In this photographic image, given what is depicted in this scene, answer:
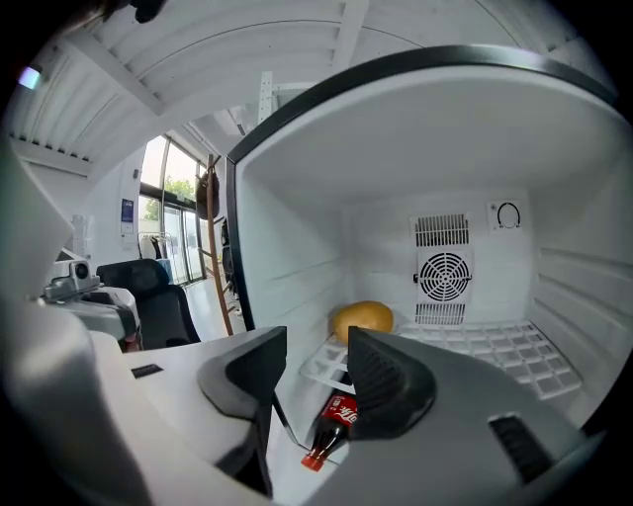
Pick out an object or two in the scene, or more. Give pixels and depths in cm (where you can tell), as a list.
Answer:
- bottle (331, 431)
- fruit (361, 319): 18.4 cm

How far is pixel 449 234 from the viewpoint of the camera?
18.8cm

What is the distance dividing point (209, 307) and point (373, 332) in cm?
378.9

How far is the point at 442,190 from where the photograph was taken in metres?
0.175

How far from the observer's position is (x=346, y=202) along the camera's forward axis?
244 millimetres

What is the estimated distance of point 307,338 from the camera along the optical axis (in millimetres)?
180

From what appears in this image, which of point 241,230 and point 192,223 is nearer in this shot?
point 241,230

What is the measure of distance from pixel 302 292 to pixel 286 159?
5.53 inches

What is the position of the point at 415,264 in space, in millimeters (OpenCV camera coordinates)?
(164, 20, 221)

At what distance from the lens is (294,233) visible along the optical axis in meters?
0.167

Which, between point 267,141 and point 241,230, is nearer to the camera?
point 267,141

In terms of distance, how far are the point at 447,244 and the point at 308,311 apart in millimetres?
233

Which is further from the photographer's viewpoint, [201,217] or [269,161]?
[201,217]

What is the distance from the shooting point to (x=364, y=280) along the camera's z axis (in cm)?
27.3

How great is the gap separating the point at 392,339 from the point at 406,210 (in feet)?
0.719

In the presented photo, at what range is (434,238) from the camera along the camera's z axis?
0.202 meters

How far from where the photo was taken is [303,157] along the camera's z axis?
0.356 ft

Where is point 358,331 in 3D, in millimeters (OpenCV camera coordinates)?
(27, 52, 90)
